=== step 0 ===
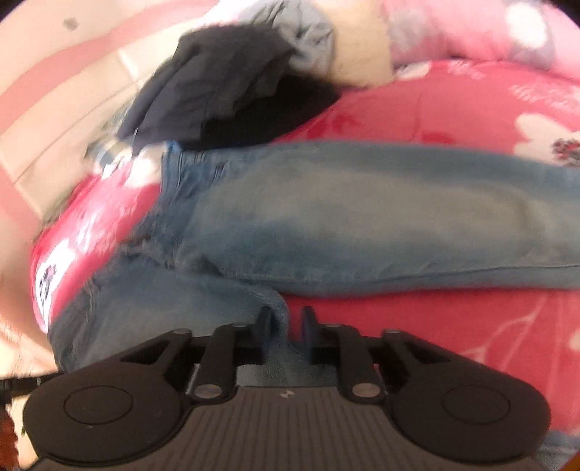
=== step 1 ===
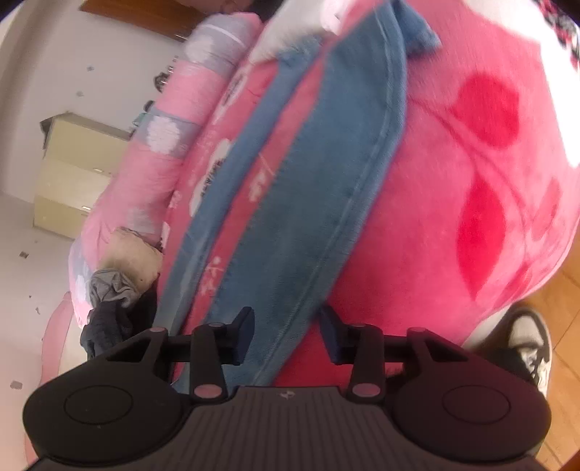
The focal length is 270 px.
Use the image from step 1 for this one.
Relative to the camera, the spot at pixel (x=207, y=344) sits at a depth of 8 cm.
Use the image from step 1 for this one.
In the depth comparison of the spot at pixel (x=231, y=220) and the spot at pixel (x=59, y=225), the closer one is the spot at pixel (x=231, y=220).
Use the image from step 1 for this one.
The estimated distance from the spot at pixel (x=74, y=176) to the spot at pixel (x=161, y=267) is 185 cm.
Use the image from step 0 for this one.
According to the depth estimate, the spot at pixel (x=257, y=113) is 38 cm from the camera.
